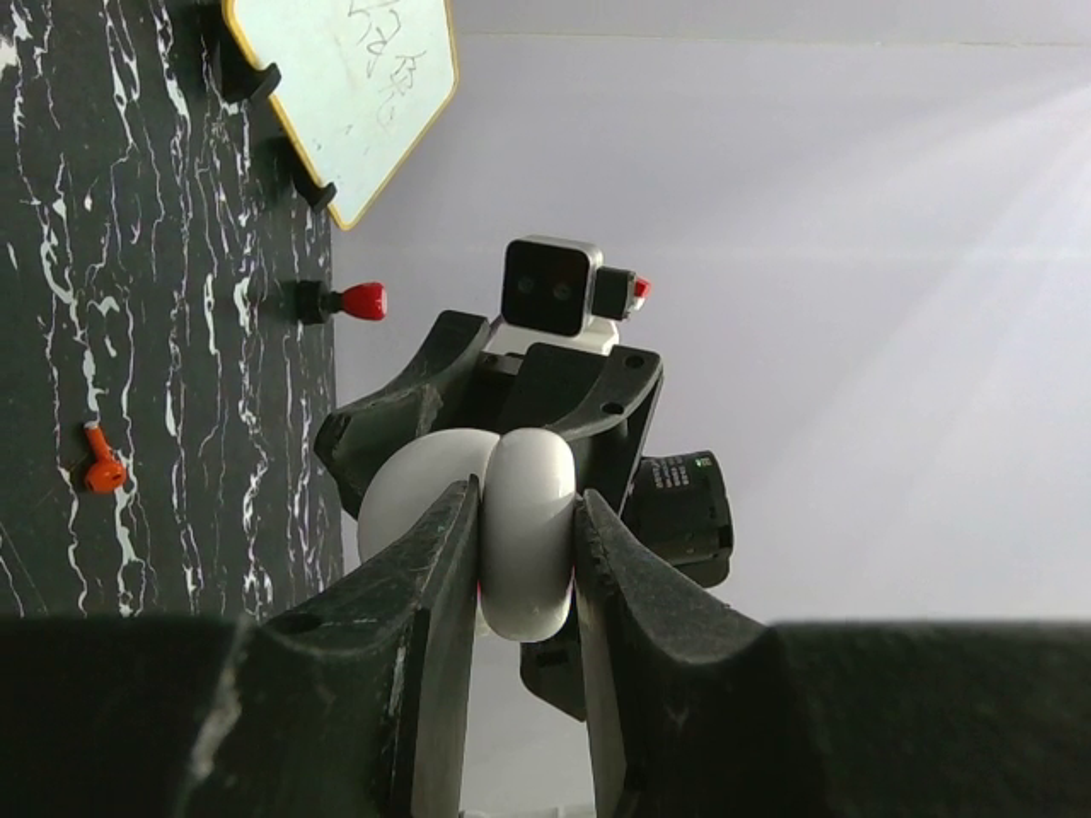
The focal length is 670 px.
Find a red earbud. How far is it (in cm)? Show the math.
Position in the image: (103, 460)
Opposite edges: (104, 433), (104, 493)
Size in the image = 493 - 433 = 60 px
Actual size ≈ 2.8 cm
Distance = focal length * actual size / size in the image = 670 * 2.8 / 60 = 31.3 cm
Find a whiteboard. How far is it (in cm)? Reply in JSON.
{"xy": [358, 77], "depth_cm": 55.0}
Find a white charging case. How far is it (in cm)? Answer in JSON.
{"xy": [512, 529], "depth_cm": 13.5}
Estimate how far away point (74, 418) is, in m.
0.297
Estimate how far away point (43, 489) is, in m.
0.277
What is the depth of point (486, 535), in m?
0.137
